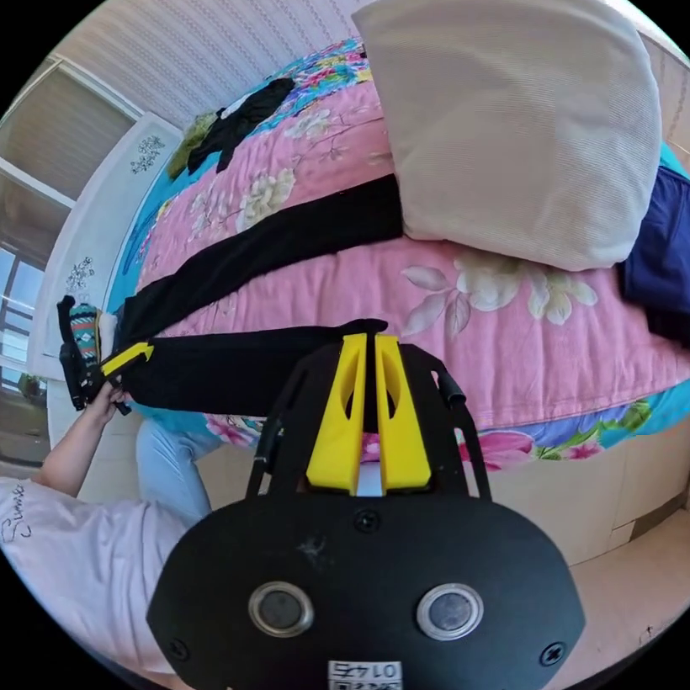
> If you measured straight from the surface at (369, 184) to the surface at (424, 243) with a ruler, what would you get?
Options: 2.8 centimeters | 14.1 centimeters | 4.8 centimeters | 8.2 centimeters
14.1 centimeters
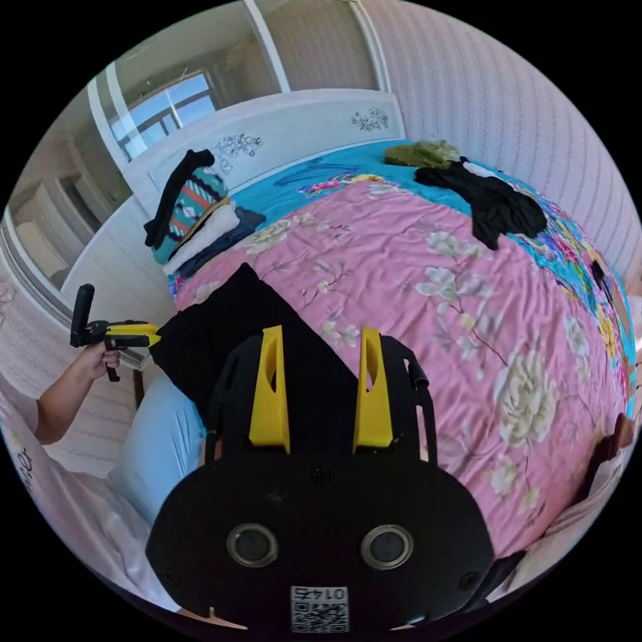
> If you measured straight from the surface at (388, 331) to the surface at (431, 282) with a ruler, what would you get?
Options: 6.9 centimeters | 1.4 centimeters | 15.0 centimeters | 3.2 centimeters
15.0 centimeters
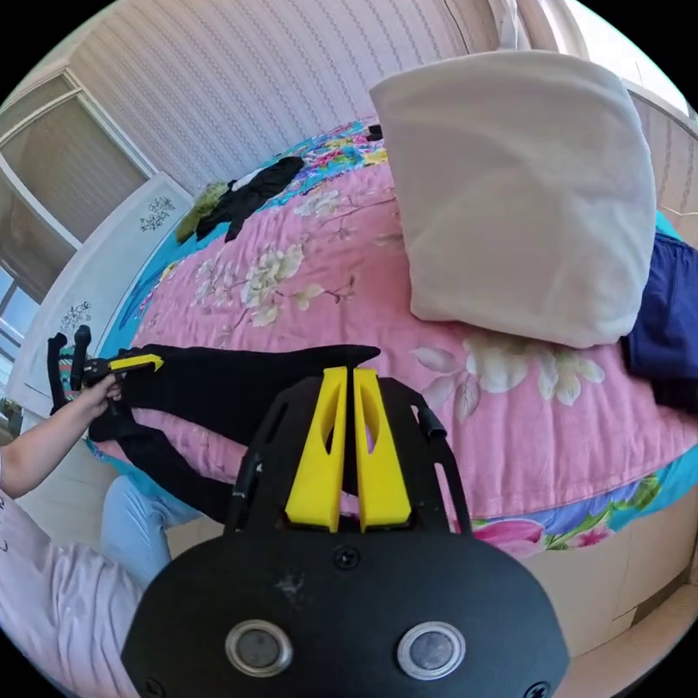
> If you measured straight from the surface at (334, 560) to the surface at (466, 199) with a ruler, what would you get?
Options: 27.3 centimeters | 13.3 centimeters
27.3 centimeters
